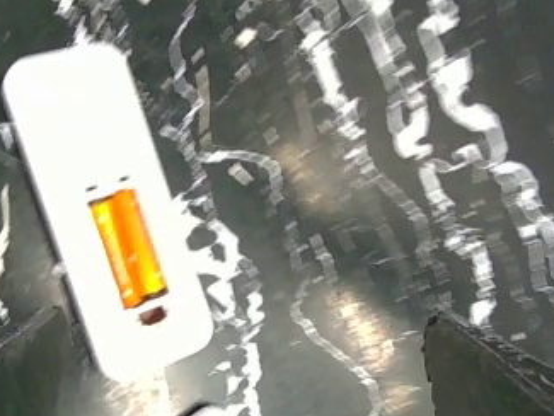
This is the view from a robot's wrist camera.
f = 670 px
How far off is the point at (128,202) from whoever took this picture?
About 26.2 cm.

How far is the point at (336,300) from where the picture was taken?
About 32.1 cm.

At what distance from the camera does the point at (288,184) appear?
About 31.5 cm.

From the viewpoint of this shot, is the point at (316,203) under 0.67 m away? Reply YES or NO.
YES.

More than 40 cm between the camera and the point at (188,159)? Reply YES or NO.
NO.

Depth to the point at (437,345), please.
About 14.0 cm.

